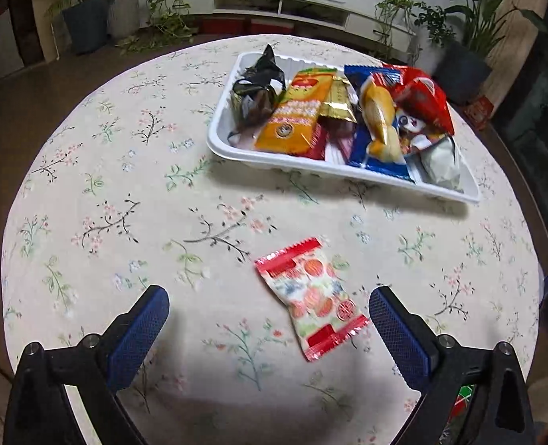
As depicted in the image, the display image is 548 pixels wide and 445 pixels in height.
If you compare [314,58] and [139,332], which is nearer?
[139,332]

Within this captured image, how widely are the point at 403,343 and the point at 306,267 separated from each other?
85 millimetres

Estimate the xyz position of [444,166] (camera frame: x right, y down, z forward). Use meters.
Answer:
(0.175, -0.056, 0.205)

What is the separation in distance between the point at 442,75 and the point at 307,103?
2.397 metres

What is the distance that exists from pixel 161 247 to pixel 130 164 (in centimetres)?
9.0

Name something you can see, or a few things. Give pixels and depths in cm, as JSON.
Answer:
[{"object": "red-and-white candy packet", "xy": [312, 298], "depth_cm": 14.1}, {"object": "floral tablecloth", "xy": [116, 202], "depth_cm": 16.8}]

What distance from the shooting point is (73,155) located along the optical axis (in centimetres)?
18.4

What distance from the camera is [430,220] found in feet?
0.682

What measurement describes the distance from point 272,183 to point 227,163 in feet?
0.138

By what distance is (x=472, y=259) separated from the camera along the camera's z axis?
192 millimetres

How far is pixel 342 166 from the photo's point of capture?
17.6cm

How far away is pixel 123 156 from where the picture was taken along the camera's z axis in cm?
19.2

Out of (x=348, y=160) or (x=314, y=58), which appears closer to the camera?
(x=348, y=160)

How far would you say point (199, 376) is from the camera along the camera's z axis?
0.120m

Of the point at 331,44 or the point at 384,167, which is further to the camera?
the point at 331,44

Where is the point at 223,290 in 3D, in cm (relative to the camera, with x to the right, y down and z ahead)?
(-3.2, 4.4, 15.1)

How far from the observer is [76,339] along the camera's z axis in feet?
0.364

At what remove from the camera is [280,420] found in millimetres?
112
